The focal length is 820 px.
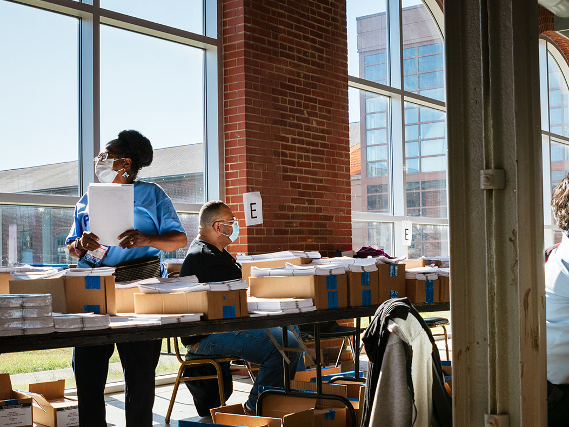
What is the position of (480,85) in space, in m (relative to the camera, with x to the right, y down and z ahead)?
(0.52, -0.34, 2.14)

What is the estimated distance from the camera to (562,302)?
241cm

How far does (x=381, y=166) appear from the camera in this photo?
8.27 m

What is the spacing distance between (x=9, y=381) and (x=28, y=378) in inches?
107

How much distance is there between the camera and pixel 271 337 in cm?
451

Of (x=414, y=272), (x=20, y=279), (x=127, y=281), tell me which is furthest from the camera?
(x=414, y=272)

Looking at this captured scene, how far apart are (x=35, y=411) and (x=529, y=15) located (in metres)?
3.89

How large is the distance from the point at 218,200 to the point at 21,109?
1.38 meters

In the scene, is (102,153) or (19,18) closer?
(102,153)

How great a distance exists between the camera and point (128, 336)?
10.1 ft

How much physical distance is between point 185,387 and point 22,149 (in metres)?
2.11

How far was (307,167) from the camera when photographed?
22.6 feet

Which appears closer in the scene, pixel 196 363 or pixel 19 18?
pixel 196 363

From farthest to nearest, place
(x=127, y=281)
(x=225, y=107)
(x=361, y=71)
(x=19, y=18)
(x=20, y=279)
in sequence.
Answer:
(x=361, y=71) → (x=225, y=107) → (x=19, y=18) → (x=127, y=281) → (x=20, y=279)

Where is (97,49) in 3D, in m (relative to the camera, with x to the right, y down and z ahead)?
(-1.25, -1.10, 5.78)

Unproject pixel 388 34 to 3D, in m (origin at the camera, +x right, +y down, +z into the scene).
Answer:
(1.06, -1.80, 8.32)

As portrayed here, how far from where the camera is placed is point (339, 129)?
23.7 feet

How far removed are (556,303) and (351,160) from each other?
5.48 meters

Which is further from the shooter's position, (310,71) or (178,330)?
(310,71)

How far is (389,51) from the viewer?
8.32m

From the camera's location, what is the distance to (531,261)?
2040mm

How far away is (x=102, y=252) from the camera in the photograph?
12.7 feet

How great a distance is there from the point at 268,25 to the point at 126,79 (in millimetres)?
1253
